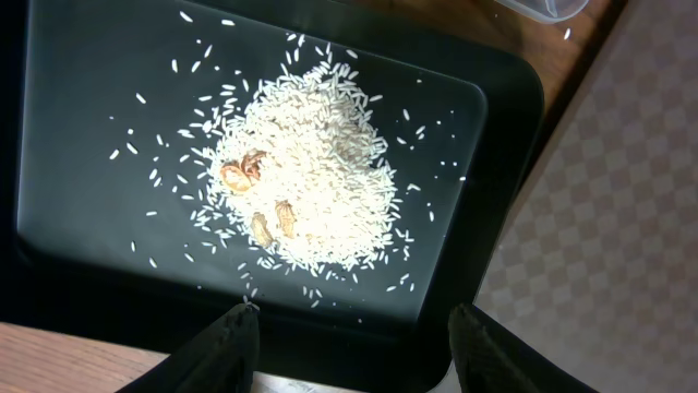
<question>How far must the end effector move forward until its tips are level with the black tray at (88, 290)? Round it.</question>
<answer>4 inches.</answer>
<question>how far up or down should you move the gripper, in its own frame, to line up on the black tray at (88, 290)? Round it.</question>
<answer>3 inches down.</answer>
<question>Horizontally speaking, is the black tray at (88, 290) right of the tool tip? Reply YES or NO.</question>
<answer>NO.</answer>
